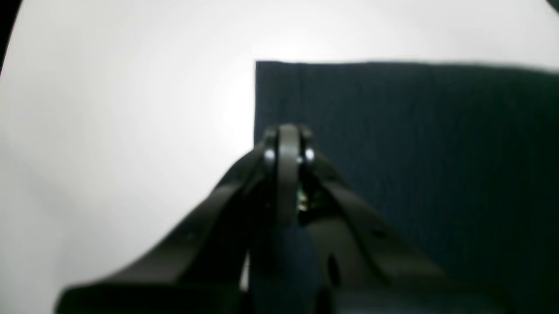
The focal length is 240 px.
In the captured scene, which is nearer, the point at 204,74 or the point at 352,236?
the point at 352,236

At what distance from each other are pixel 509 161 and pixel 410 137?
0.083 metres

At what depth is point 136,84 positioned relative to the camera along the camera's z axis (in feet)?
0.670

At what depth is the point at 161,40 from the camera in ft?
0.695

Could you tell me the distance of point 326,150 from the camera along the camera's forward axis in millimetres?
193

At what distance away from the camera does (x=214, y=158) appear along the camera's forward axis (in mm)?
192

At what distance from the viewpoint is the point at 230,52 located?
0.209 meters

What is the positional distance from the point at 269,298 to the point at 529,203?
21.9 centimetres

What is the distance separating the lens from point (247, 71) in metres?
0.205

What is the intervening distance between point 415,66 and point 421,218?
0.129m

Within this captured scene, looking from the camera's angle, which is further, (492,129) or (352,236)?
(492,129)

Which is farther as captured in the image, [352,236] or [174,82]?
[174,82]

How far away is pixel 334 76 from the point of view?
0.203m

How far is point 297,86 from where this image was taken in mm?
202

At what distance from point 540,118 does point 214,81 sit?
0.279 meters

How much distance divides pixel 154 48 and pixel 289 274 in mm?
223

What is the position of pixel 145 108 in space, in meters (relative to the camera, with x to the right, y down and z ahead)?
(-0.117, -0.043, 0.200)

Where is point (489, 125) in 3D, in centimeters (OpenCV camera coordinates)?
(17.1, -2.8, 19.5)

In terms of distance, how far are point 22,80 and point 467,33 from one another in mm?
400

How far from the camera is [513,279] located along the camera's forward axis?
0.584 ft

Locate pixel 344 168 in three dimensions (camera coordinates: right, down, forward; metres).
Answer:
(0.048, 0.007, 0.190)
